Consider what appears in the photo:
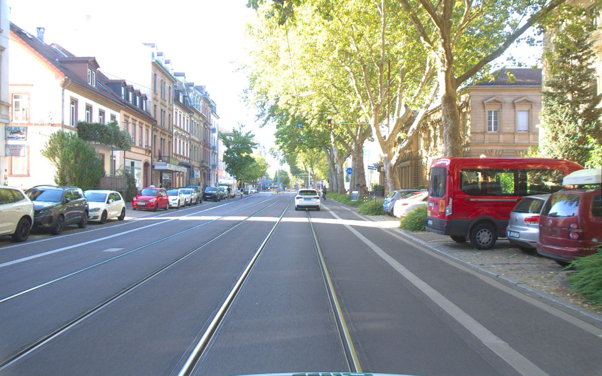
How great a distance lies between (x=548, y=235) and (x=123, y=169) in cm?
4144

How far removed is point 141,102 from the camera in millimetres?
53084

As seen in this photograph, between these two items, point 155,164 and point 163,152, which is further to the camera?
point 163,152

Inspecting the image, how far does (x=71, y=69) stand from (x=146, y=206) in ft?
42.5

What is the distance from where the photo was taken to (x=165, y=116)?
61968mm

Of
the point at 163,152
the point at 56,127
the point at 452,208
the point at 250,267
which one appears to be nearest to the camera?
the point at 250,267

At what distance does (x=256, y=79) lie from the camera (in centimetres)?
5187

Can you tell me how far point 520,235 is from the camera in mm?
12461

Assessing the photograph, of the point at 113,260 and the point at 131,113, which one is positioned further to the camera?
the point at 131,113

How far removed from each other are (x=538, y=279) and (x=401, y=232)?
10218 mm

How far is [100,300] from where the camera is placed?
22.6ft

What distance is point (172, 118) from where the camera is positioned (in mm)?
65641

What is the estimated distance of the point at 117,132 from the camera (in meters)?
39.1

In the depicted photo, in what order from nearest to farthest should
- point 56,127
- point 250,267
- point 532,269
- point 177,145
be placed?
1. point 250,267
2. point 532,269
3. point 56,127
4. point 177,145

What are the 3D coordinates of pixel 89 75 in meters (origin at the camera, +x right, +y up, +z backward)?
(-16.65, 8.00, -38.91)

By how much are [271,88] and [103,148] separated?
15.1 m

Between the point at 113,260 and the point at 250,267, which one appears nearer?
the point at 250,267

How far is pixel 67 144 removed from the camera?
3236 cm

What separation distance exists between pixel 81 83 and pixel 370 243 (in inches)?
1149

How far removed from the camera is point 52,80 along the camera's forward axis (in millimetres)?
32853

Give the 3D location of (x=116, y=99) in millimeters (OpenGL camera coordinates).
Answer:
(-16558, 7090, -44172)

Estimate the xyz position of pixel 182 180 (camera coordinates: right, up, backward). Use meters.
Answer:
(-17.65, 0.62, -72.52)

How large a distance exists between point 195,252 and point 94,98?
30886 millimetres
